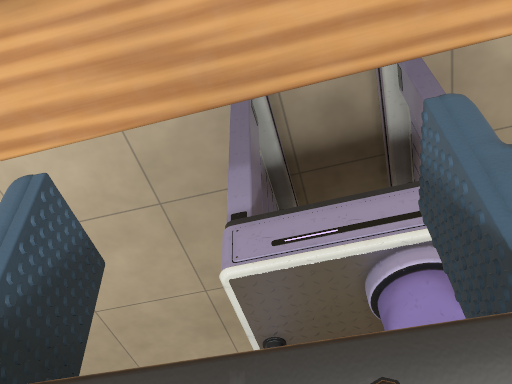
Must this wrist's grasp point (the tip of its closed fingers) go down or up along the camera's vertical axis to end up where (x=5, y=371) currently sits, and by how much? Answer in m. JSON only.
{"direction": "down", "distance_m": 0.035}

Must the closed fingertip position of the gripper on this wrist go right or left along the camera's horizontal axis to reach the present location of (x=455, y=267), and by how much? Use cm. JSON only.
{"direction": "right", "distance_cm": 4.9}

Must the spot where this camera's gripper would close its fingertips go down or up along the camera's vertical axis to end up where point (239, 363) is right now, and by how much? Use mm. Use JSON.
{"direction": "down", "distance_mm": 24}

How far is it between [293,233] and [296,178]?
3.456 ft

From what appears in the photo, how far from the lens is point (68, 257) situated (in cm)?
12.6

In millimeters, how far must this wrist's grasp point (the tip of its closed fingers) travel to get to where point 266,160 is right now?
1526

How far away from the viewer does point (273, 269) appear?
886mm

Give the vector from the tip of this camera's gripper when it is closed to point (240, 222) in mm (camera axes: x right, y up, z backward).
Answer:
(-29, -63, -862)

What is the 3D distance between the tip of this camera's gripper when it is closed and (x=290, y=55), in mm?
687

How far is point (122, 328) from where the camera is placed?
258.9 centimetres

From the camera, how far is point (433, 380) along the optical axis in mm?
59

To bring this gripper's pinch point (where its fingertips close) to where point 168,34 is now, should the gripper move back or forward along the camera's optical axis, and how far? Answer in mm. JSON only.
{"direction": "forward", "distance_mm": 621}

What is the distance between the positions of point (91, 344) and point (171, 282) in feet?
2.362

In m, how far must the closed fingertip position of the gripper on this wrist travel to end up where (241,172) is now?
1.048

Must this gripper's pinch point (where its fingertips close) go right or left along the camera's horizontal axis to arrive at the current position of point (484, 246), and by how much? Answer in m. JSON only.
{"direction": "right", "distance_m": 0.045}

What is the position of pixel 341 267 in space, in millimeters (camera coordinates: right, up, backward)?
(157, -139, -886)

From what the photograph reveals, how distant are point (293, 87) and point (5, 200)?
2.406 feet

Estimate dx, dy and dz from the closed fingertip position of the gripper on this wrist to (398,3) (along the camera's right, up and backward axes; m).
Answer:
(0.219, 0.285, -0.599)

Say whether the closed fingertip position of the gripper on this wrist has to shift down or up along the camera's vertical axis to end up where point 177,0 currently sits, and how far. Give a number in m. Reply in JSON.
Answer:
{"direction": "up", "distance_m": 0.286}

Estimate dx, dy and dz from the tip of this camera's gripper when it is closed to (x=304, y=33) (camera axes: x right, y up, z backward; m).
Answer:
(0.079, 0.249, -0.625)
